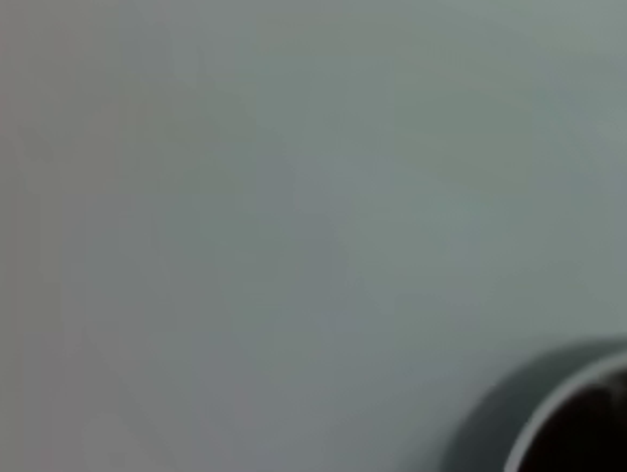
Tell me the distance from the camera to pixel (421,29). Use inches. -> 14.6 in.
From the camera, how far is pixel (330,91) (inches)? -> 14.4 in.
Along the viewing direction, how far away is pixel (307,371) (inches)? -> 13.9 in.
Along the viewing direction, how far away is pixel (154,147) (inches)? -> 14.3 in.
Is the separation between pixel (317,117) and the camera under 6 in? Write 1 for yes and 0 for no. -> 0
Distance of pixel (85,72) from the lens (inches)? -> 14.5 in.
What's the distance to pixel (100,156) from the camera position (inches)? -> 14.3 in.
